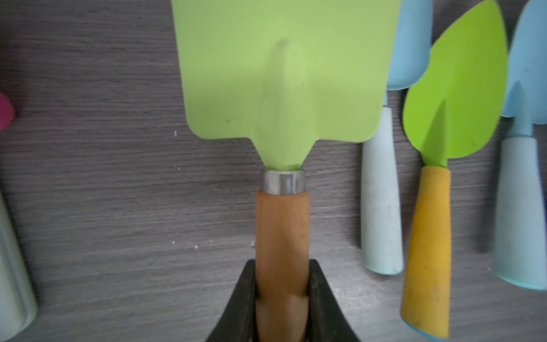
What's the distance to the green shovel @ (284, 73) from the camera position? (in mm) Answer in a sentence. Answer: From the look of it, the green shovel @ (284, 73) is 72 mm from the camera.
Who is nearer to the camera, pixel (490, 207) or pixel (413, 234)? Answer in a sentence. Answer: Weighing pixel (490, 207) against pixel (413, 234) for camera distance, the nearer is pixel (413, 234).
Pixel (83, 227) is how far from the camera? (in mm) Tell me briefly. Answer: The camera is separated from pixel (83, 227) by 119 mm.
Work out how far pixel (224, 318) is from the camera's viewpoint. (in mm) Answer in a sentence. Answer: From where the picture was taken, pixel (224, 318) is about 61 mm away.
